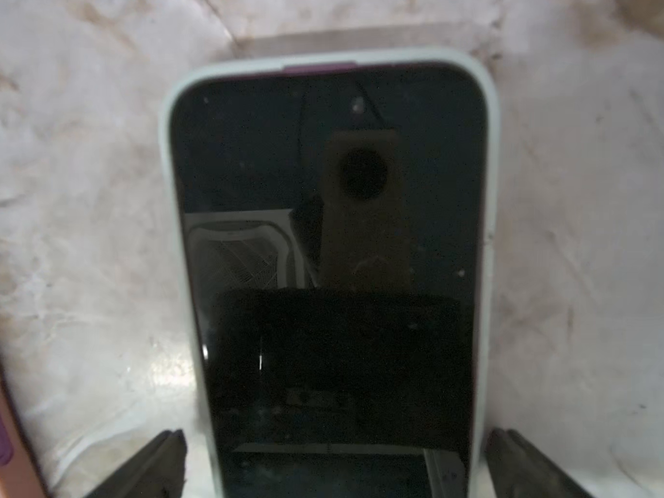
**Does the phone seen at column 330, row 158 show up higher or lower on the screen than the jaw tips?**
Higher

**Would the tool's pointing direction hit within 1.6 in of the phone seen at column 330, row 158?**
No

